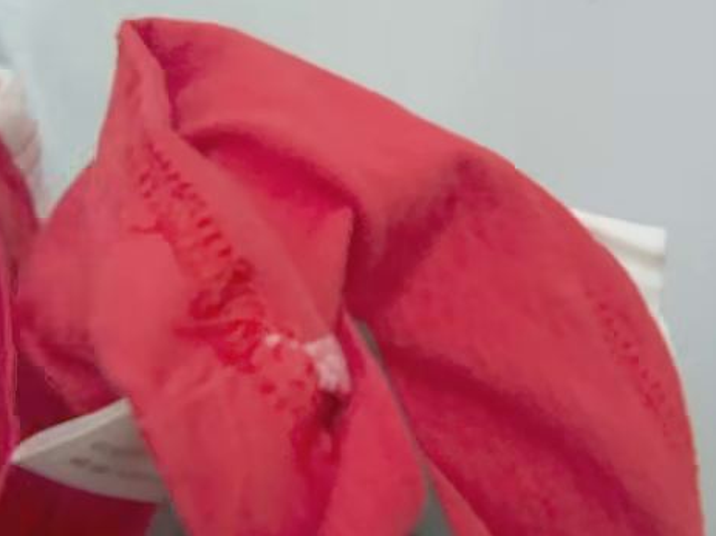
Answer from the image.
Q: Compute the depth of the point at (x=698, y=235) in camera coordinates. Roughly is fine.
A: Maybe 19 inches.
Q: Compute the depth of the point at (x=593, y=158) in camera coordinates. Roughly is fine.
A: Maybe 20 inches.
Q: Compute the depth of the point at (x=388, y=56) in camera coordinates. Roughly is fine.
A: Maybe 23 inches.
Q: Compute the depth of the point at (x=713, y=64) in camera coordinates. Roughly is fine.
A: Maybe 18 inches.
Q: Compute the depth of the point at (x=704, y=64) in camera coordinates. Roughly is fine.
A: Maybe 18 inches.
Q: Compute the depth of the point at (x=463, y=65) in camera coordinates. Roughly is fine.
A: Maybe 22 inches.
